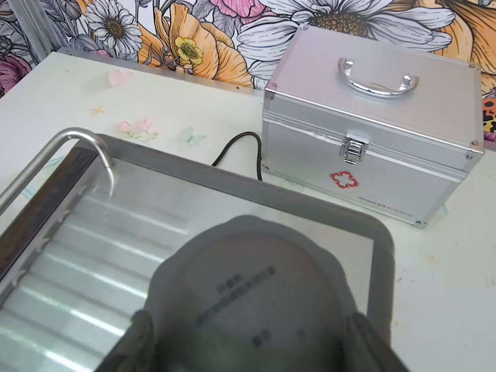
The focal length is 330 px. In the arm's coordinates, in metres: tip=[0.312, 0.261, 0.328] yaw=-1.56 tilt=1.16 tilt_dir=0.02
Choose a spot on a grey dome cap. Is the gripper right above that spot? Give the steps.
Grey dome cap: at (247, 291)
Going straight down, the gripper lands at: (252, 328)
Offset right in the image ≈ -0.002 m
Offset up in the image ≈ 0.008 m
Image right, in the arm's axes = (cos(yaw), sin(yaw)) = (cos(-1.56), sin(-1.56)) = (0.011, -1.000)
Image up, in the arm's axes = (-sin(yaw), cos(yaw)) = (1.000, 0.011)
Move = offset right × image right + offset up × image up = -0.002 × (0.011, -1.000) + 0.008 × (1.000, 0.011) = (0.008, 0.002) m
Goal = tip + move = (0.312, 0.261) + (0.008, 0.002) = (0.320, 0.263) m
Length of the move = √(0.008² + 0.002²) = 0.008 m
Lined up (within 0.02 m)? 0.008 < 0.02, so yes
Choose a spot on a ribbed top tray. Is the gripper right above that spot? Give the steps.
Ribbed top tray: at (74, 291)
Going straight down, the gripper lands at: (252, 328)
Offset right in the image ≈ -0.088 m
Offset up in the image ≈ 0.027 m
Image right, in the arm's axes = (cos(yaw), sin(yaw)) = (cos(-1.56), sin(-1.56)) = (0.011, -1.000)
Image up, in the arm's axes = (-sin(yaw), cos(yaw)) = (1.000, 0.011)
Move = offset right × image right + offset up × image up = -0.088 × (0.011, -1.000) + 0.027 × (1.000, 0.011) = (0.026, 0.088) m
Goal = tip + move = (0.312, 0.261) + (0.026, 0.088) = (0.338, 0.349) m
Length of the move = √(0.026² + 0.088²) = 0.092 m
Lined up (within 0.02 m)? 0.092 ≥ 0.02, so no
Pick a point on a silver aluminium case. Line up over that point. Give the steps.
Silver aluminium case: at (372, 139)
Going straight down, the gripper lands at: (252, 328)
Offset right in the image ≈ 0.144 m
Offset up in the image ≈ 0.238 m
Image right, in the arm's axes = (cos(yaw), sin(yaw)) = (cos(-1.56), sin(-1.56)) = (0.011, -1.000)
Image up, in the arm's axes = (-sin(yaw), cos(yaw)) = (1.000, 0.011)
Move = offset right × image right + offset up × image up = 0.144 × (0.011, -1.000) + 0.238 × (1.000, 0.011) = (0.240, -0.141) m
Goal = tip + move = (0.312, 0.261) + (0.240, -0.141) = (0.552, 0.120) m
Length of the move = √(0.240² + (-0.141)²) = 0.278 m
Lined up before the move (within 0.02 m)? 0.278 ≥ 0.02, so no
